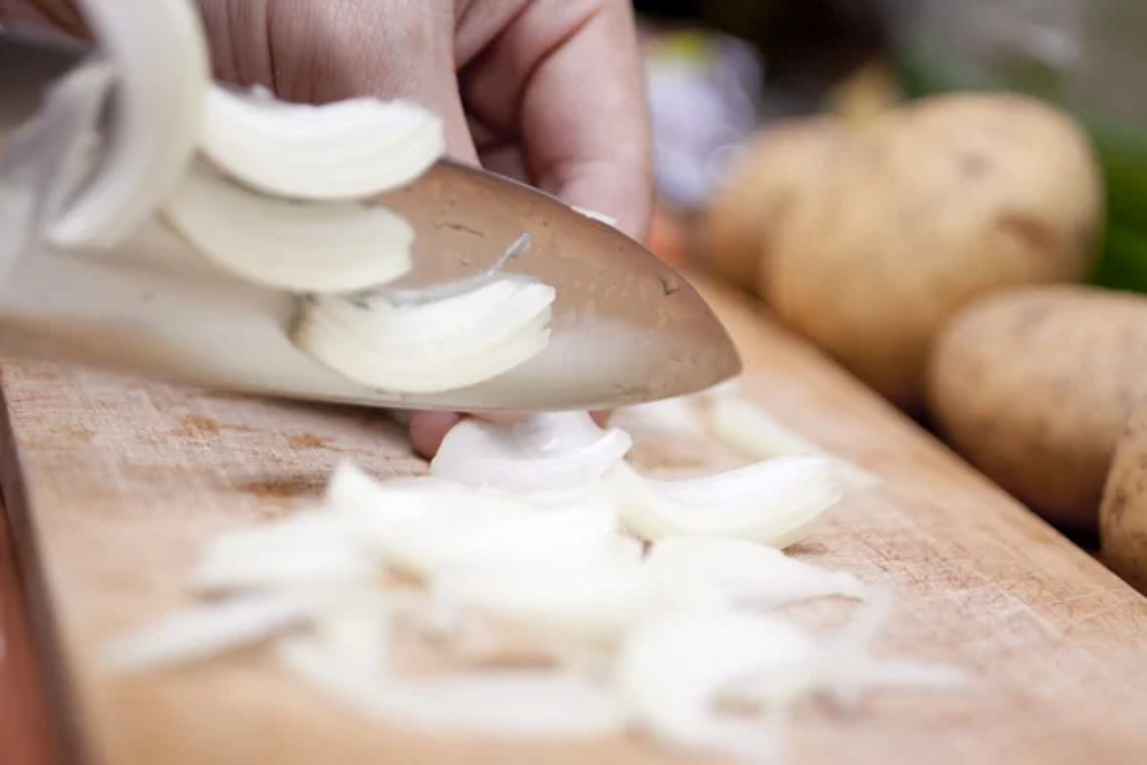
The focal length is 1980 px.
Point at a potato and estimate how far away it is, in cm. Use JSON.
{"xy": [931, 228], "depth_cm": 45.4}
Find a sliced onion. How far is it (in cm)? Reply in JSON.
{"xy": [463, 697], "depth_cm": 27.4}
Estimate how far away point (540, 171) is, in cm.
42.3
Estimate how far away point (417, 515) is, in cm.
30.1
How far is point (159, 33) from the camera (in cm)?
28.3
